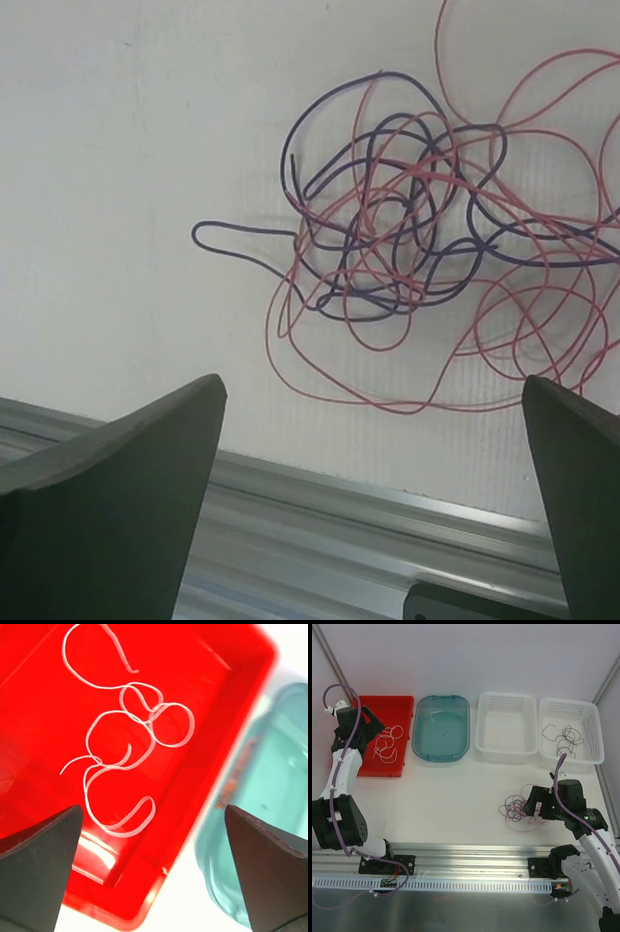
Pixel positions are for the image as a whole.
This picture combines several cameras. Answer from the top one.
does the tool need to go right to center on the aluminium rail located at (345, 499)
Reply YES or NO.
NO

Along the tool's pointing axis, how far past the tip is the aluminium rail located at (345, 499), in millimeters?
About 28 mm, forward only.

